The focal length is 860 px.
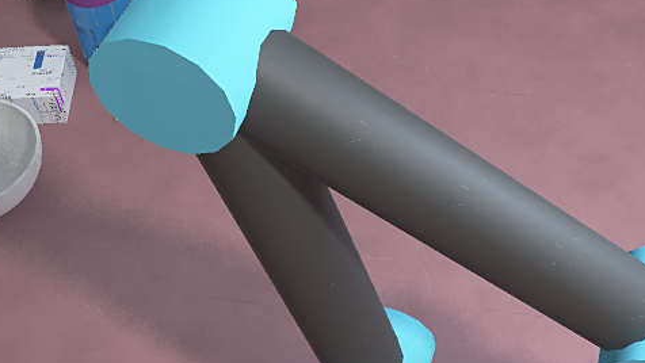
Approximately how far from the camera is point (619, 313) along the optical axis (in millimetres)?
408

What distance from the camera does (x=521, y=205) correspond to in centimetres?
38.8

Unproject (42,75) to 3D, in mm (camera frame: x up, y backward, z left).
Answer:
(105, -848, 276)

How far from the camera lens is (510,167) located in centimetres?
81.3

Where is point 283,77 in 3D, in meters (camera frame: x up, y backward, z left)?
(0.042, -0.344, 0.015)

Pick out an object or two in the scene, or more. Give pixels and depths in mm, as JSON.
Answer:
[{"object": "box", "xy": [27, 80], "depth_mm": 844}]

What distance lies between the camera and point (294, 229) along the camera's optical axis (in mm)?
408

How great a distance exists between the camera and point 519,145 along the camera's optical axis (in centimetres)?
82.8

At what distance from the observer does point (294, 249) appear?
1.367 feet

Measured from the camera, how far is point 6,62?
0.859 metres

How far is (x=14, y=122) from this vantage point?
0.815 m
